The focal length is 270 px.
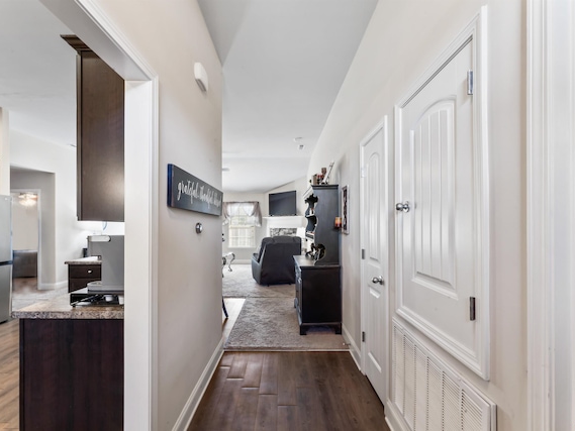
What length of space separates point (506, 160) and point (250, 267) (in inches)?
318

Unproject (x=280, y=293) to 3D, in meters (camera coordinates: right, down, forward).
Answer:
(-0.15, 1.51, 5.19)

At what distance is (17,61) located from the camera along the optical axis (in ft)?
8.13

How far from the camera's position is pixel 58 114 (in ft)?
12.3

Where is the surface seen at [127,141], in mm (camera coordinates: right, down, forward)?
(-780, -359, 1273)

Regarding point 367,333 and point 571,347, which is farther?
point 367,333

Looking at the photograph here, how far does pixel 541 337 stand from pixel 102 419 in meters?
1.88

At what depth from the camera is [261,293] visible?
204 inches

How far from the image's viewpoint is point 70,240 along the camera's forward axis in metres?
5.35

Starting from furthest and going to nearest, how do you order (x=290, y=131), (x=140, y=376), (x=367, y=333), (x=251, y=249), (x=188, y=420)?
(x=251, y=249)
(x=290, y=131)
(x=367, y=333)
(x=188, y=420)
(x=140, y=376)

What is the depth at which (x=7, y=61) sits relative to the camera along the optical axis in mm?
2474

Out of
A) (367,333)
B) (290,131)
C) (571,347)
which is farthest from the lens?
(290,131)

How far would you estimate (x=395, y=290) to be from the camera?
1.66 meters

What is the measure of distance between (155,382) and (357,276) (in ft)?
6.08

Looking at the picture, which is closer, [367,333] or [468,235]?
[468,235]

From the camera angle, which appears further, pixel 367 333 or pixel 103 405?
pixel 367 333

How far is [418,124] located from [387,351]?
1428mm

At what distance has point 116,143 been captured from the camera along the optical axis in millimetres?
1401

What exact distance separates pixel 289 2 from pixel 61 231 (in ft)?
19.1

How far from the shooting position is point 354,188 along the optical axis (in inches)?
105

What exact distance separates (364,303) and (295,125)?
3105 millimetres

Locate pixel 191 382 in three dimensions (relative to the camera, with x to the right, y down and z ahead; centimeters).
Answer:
(-67, 116, 183)

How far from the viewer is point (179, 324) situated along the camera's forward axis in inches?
64.4
